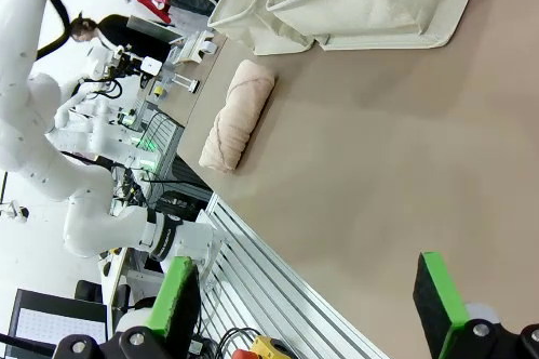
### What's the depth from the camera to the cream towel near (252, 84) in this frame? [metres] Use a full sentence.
In camera coordinates, the cream towel near (252, 84) has a depth of 0.688 m.

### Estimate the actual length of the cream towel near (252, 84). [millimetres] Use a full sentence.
The maximum extent of the cream towel near (252, 84) is roughly 210 mm.

